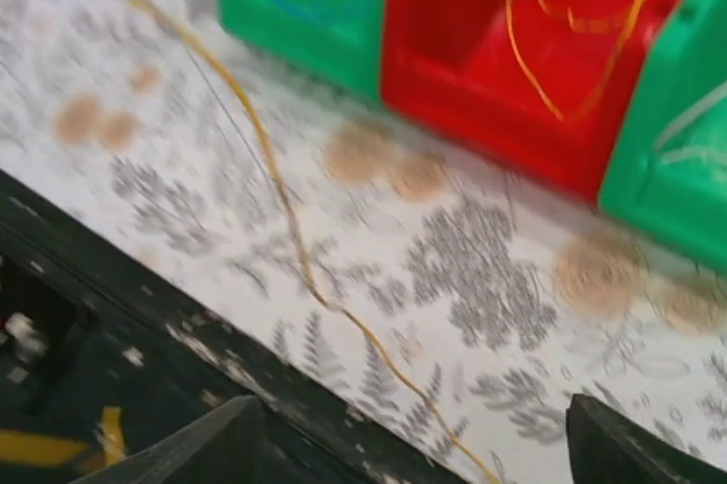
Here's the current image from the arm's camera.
the red plastic bin located at <454, 76> horizontal side vs hand = right
depth to the red plastic bin located at <454, 76> (cm) = 28.6
